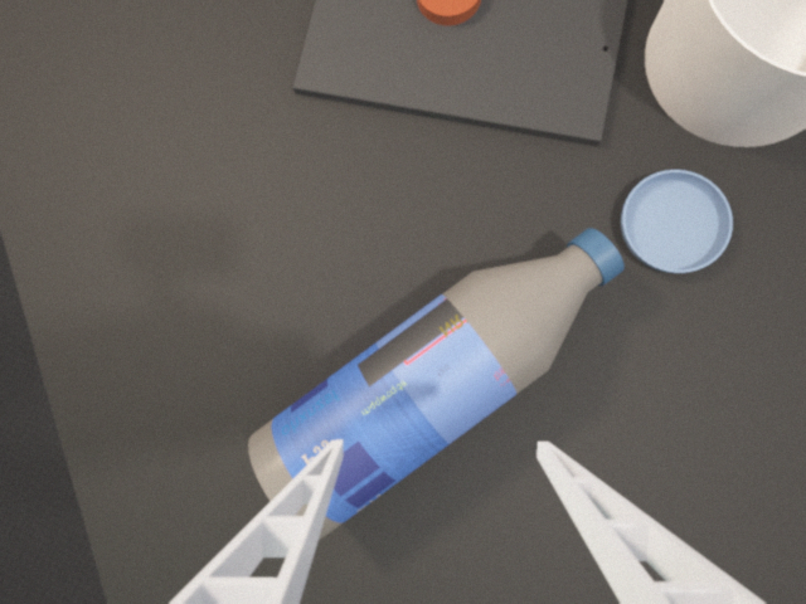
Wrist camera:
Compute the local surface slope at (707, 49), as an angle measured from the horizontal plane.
87°

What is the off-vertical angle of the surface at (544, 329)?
53°

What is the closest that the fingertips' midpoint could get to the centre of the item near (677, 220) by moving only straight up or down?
17.9 cm

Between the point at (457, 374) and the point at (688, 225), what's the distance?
17.9 cm

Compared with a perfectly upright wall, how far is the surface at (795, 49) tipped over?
90°

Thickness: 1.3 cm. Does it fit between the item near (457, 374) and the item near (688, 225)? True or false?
true

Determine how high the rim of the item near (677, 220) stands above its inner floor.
0.8 cm

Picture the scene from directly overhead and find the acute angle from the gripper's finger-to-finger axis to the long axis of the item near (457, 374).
36°

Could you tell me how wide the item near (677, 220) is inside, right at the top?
5.9 cm

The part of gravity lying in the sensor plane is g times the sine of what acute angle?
9°

